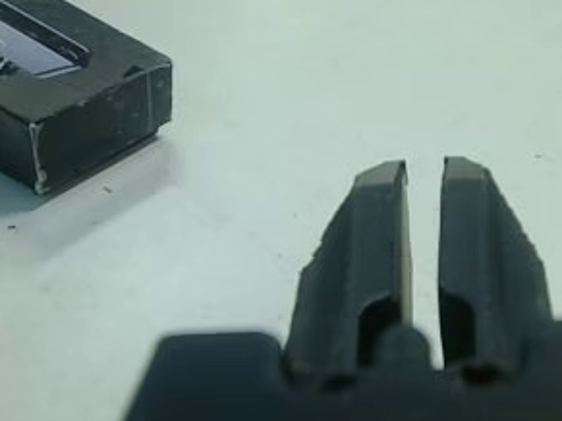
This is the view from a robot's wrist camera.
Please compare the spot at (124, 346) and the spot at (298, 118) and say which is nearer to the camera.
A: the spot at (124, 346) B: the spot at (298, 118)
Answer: A
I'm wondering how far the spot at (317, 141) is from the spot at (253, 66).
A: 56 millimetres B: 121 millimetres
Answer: A
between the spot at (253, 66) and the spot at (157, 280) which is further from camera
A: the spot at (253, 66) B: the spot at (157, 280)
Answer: A
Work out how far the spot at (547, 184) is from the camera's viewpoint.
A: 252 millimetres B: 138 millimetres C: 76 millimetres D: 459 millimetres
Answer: A
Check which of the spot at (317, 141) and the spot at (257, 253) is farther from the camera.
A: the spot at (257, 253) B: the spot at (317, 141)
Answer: B
